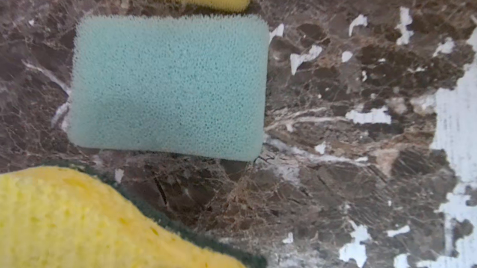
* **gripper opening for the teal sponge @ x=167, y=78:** 6.8 cm
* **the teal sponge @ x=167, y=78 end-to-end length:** 10.9 cm
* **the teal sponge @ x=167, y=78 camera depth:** 15.7 cm
